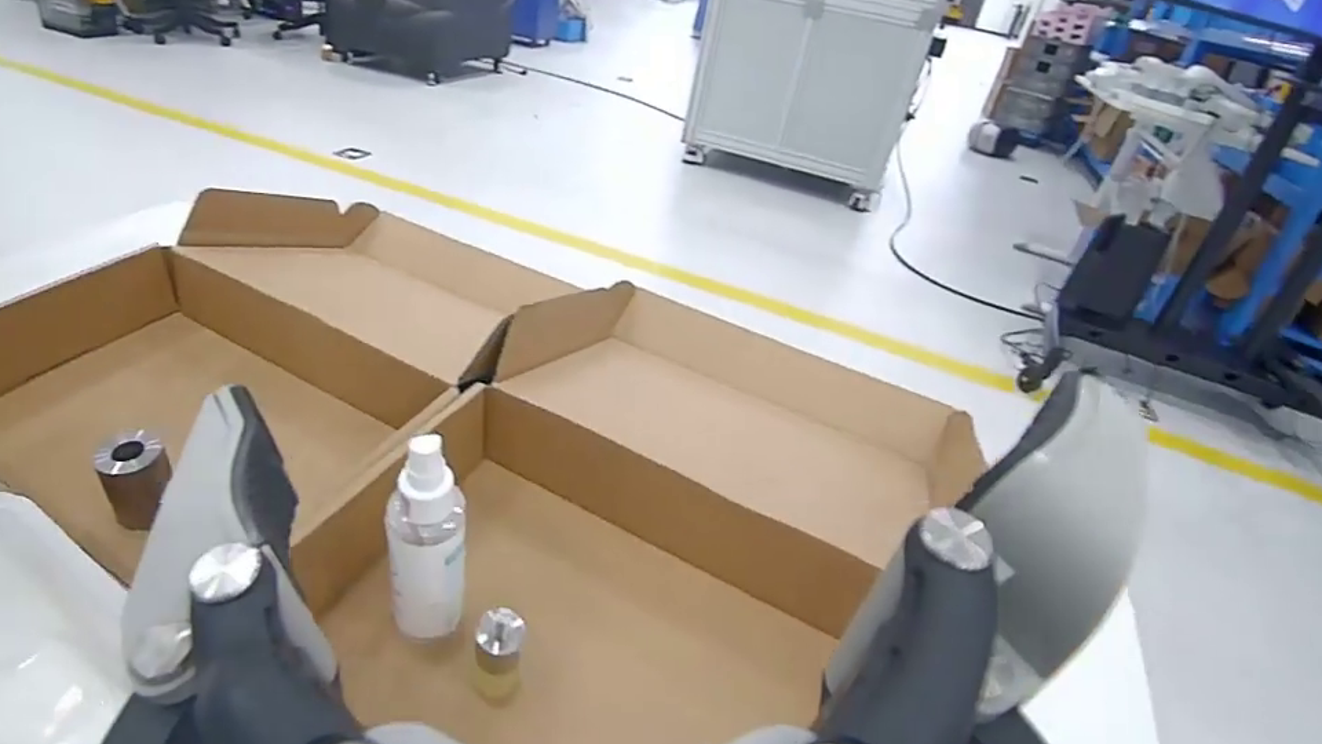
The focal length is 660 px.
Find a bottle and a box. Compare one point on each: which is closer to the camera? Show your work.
Bottle: at (426, 514), depth ≈ 32.3 cm
Box: at (351, 323), depth ≈ 50.6 cm
Compare the depths: 32.3 < 50.6
Closer: bottle
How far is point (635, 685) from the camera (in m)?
0.37
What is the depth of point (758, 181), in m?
3.25
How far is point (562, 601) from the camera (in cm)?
40.6
